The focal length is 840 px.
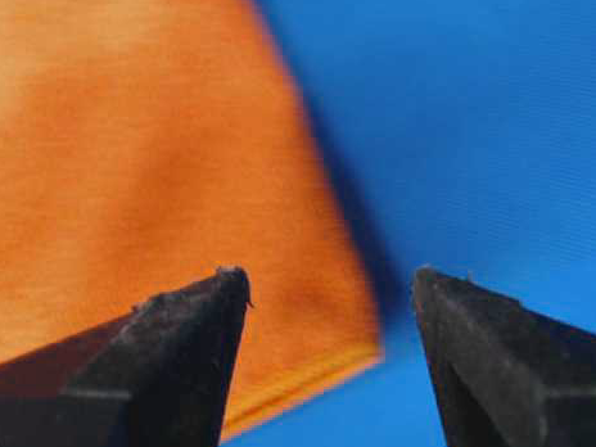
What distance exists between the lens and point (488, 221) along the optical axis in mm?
251

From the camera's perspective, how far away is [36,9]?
0.858 feet

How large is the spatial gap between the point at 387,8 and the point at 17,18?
0.11 m

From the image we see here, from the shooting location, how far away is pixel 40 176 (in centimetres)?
25.1

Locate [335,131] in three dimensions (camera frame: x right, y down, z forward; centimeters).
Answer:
(1.2, -2.8, 25.9)

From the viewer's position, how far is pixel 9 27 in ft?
0.86

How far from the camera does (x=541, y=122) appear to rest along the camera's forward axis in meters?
0.25

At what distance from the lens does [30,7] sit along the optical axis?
0.26 metres

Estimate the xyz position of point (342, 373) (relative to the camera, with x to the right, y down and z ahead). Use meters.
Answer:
(0.013, 0.043, 0.241)

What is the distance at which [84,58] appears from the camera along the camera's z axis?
0.26 m

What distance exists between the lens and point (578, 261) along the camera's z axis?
24.7 cm

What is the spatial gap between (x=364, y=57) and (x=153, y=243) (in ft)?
0.28

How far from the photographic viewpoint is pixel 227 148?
25.0 cm

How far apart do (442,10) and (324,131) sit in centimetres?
5.3

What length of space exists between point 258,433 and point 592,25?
161mm

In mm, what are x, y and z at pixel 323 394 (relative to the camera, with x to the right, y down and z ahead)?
(8, 52, 250)

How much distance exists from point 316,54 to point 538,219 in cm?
8.5

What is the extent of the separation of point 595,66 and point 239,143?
111 mm
